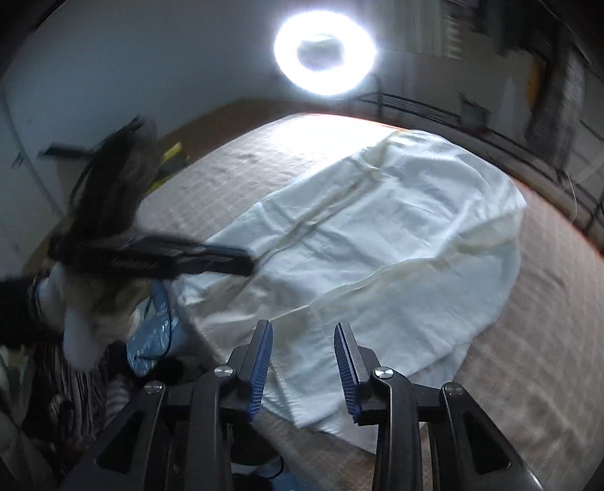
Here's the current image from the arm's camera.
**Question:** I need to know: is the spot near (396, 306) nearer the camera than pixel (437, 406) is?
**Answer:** No

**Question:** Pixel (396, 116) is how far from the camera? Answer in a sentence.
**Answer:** Measured from the camera, pixel (396, 116) is 126.3 cm away.

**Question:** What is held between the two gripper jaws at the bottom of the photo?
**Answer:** Nothing

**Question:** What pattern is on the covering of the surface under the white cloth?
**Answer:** A faint checked pattern

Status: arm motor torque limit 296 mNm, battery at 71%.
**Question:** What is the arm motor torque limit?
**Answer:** The arm motor torque limit is 296 mNm.

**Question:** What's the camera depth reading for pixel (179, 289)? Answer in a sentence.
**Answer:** From where the picture was taken, pixel (179, 289) is about 28.5 cm away.

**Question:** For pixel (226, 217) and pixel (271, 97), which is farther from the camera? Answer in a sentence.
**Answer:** Between pixel (226, 217) and pixel (271, 97), the one lying at greater depth is pixel (271, 97).

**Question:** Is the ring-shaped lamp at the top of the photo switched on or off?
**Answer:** The ring-shaped lamp is switched on.

